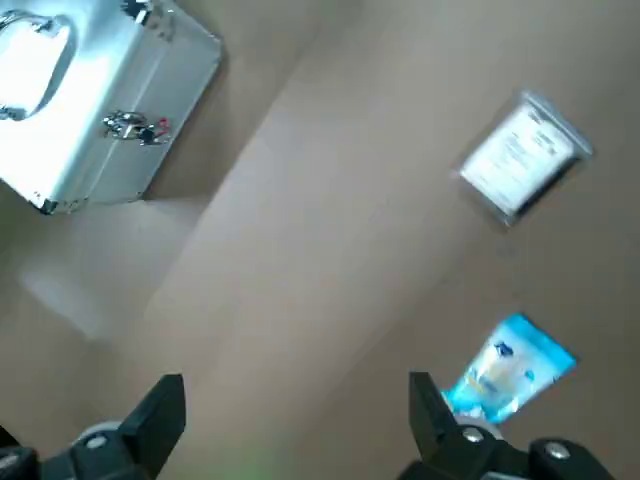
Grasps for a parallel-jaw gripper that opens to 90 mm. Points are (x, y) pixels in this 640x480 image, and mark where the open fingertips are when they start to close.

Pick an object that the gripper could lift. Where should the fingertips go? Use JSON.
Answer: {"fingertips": [[486, 130], [547, 185]]}

